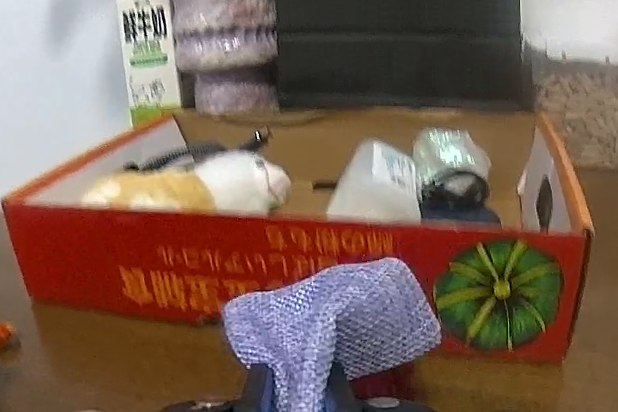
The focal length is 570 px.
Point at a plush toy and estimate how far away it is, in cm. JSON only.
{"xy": [237, 179], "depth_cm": 35.9}
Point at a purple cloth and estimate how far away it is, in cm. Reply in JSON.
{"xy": [367, 317], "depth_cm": 15.1}
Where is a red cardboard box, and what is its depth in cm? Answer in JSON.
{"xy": [503, 289], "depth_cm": 24.3}
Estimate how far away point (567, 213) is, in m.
0.263
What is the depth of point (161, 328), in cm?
31.0
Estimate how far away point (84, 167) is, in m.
0.393
